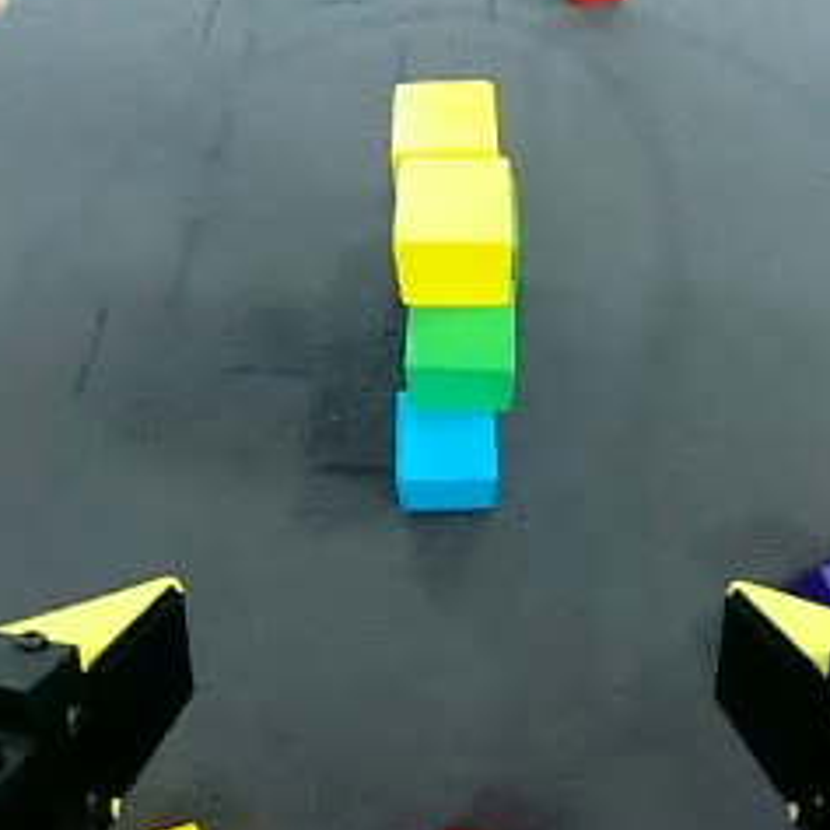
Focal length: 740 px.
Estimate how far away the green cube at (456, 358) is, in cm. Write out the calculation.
Real size ≈ 2.9 cm
Edge pixels: (407, 358), (513, 358)
Size in the image = 513 − 407 = 106 px
Distance from the camera = focal length × real size / size in the image = 740 × 2.9 / 106 = 20.2 cm
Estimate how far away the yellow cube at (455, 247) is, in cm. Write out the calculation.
Real size ≈ 3.9 cm
Edge pixels: (455, 159), (455, 302)
Size in the image = 302 − 159 = 143 px
Distance from the camera = focal length × real size / size in the image = 740 × 3.9 / 143 = 20.2 cm
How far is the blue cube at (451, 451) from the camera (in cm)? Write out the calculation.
Real size ≈ 2.9 cm
Edge pixels: (397, 451), (495, 451)
Size in the image = 495 − 397 = 98 px
Distance from the camera = focal length × real size / size in the image = 740 × 2.9 / 98 = 21.9 cm
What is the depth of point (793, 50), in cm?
36.5
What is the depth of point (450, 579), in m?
0.228
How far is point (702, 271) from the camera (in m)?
0.288
